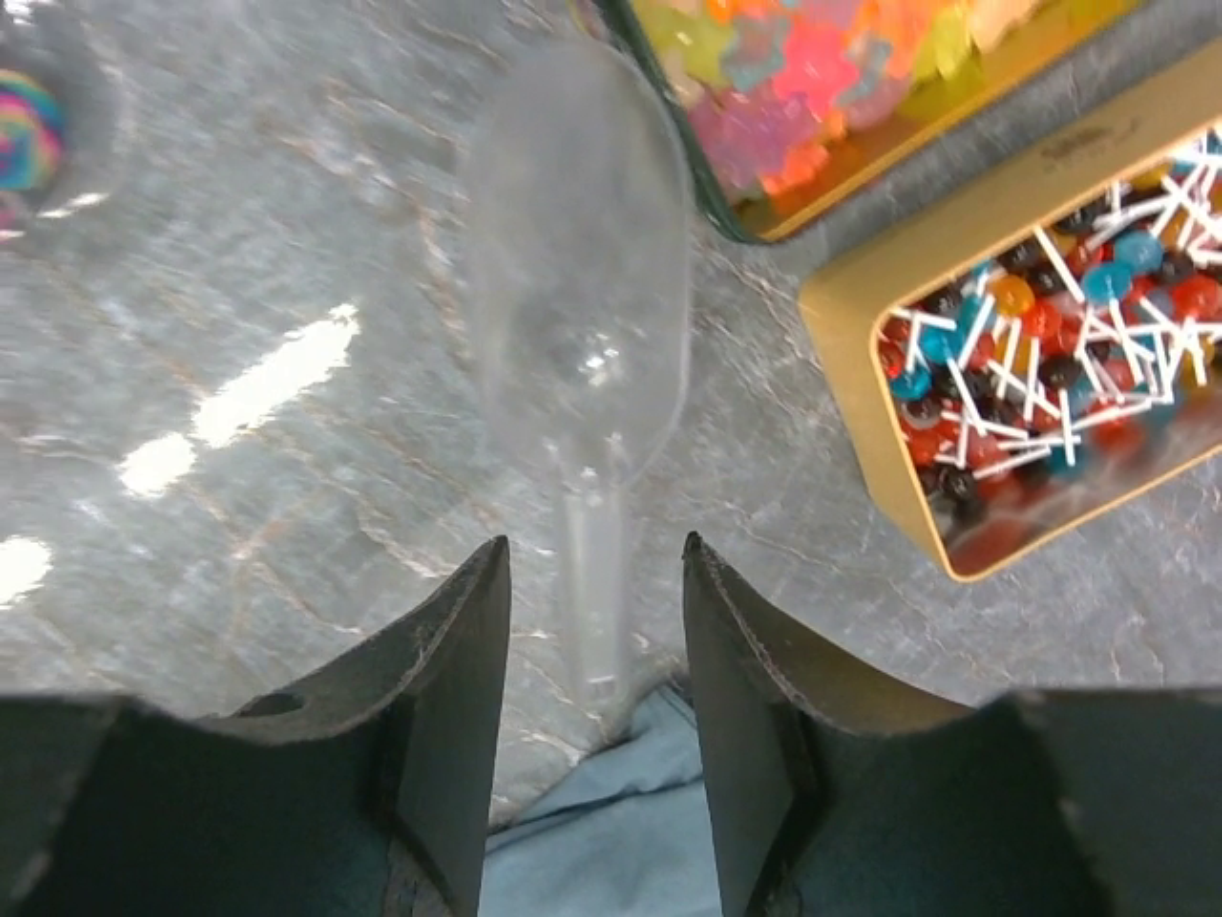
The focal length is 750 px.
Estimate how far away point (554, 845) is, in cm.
32.0
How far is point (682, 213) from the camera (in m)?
0.235
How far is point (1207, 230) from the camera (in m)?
0.253
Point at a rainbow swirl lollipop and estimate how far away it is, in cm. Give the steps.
Location: (31, 119)
Edge pixels: (31, 79), (31, 190)
Size in pixels = 190 - 79 = 111 px
True size ≈ 2.6 cm
Distance from the camera = focal length * true size / size in pixels = 750 * 2.6 / 111 = 17.6 cm
